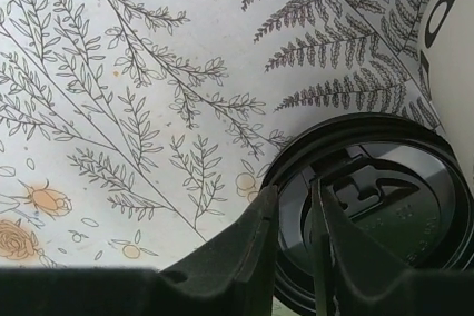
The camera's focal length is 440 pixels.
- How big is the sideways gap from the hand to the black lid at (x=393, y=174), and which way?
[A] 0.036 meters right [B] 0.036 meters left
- [A] 0.036 meters right
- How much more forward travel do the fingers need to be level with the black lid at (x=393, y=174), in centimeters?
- 1.2 centimeters
